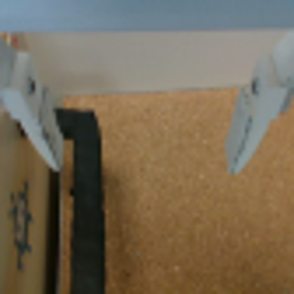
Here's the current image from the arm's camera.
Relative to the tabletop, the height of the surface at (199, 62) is 5.8 cm.
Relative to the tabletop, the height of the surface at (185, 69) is 4.5 cm.
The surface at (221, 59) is 6.4 cm above the tabletop.
